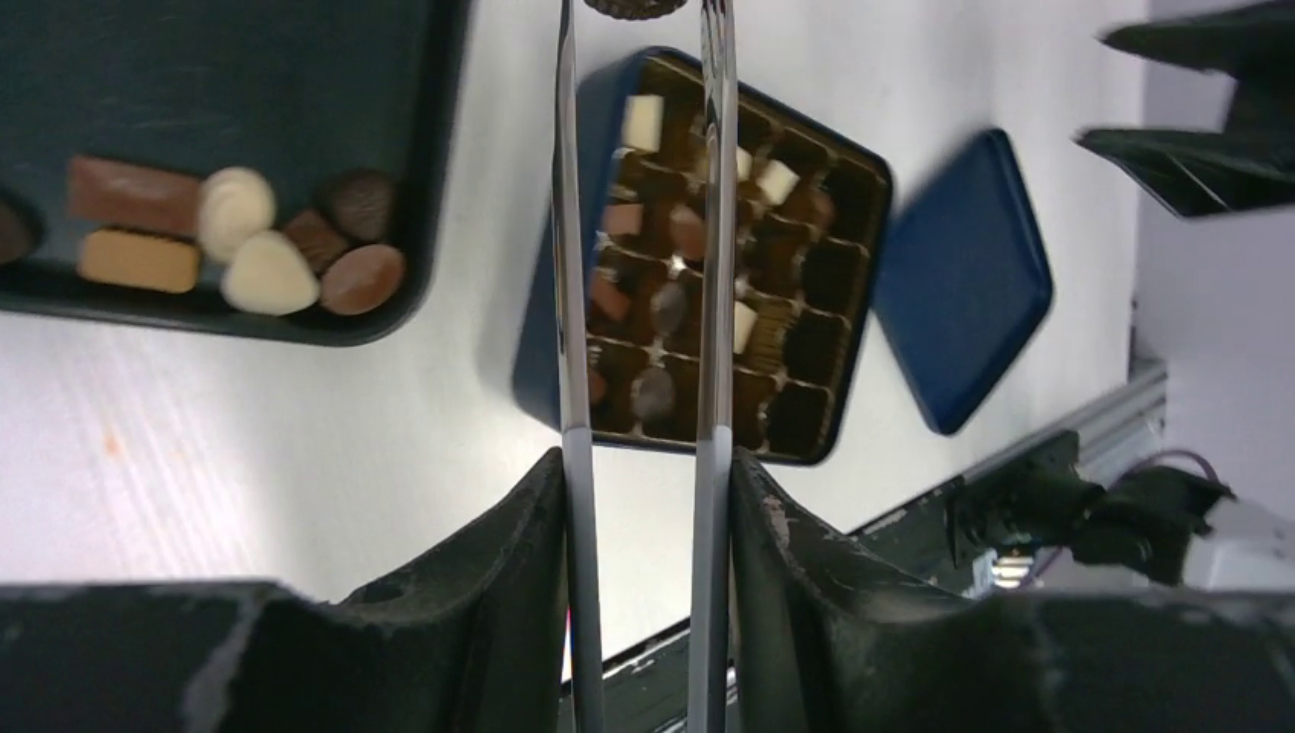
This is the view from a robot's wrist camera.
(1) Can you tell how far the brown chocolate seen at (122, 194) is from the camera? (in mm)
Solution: 231 millimetres
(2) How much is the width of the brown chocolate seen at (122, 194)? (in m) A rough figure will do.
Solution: 0.02 metres
